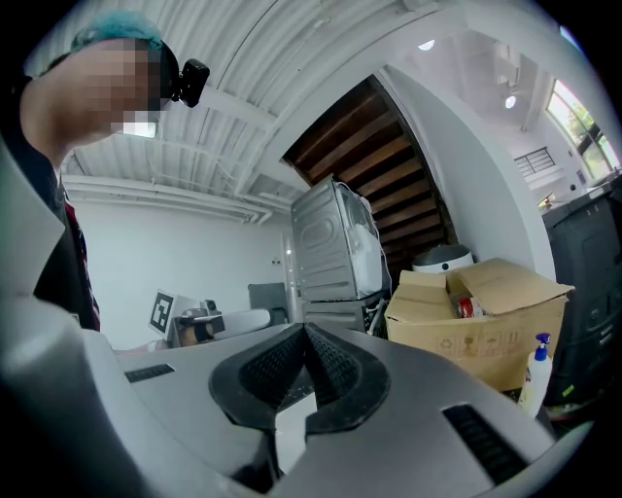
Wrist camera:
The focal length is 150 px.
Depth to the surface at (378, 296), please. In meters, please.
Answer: 0.88 meters
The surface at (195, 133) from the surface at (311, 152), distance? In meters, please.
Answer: 1.30 meters
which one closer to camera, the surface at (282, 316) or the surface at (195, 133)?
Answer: the surface at (195, 133)
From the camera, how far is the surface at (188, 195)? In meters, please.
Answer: 1.53 meters
